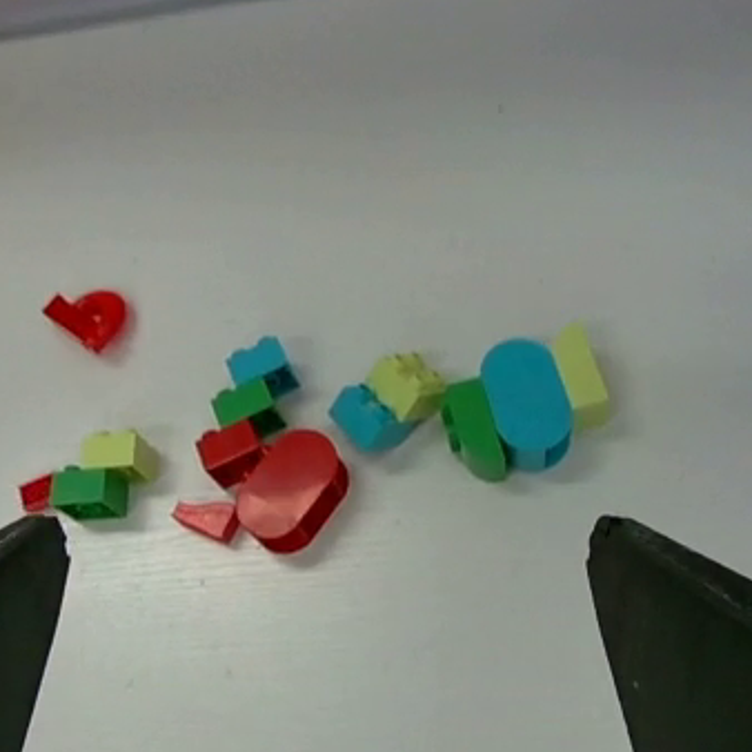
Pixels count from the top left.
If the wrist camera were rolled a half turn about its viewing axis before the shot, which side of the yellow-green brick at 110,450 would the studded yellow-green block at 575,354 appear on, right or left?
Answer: Left
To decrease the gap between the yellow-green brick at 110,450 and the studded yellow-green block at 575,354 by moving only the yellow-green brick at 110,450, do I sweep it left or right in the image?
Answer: Right
